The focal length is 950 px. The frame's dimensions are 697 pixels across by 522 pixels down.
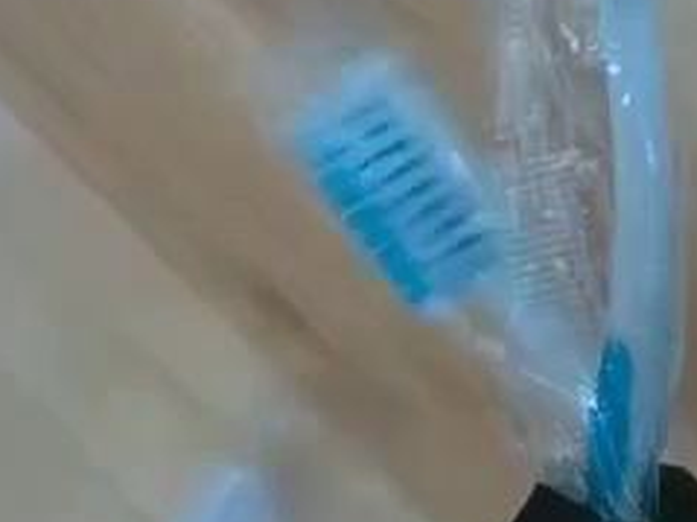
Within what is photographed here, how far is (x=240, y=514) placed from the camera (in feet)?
0.604

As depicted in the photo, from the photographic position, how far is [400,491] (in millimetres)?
169

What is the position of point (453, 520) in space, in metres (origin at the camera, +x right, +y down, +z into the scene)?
(0.019, 0.046, 0.166)

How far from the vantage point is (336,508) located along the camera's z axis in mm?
175

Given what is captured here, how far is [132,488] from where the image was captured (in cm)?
19.4

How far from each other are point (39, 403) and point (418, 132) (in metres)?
0.097

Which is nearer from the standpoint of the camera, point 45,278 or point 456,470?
point 456,470

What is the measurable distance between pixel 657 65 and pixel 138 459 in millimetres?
123

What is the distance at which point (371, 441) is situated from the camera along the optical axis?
171 millimetres

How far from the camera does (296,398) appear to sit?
6.96 inches

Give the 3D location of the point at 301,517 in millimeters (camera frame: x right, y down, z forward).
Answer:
(-8, 48, 178)

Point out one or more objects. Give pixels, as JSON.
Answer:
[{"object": "blue toothbrush", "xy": [640, 164]}]

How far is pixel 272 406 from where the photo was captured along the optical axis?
0.587 ft

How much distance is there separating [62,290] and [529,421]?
96mm

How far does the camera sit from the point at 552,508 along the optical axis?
8.7 cm

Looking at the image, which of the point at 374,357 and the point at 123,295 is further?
the point at 123,295

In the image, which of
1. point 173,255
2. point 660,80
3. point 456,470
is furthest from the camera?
point 173,255
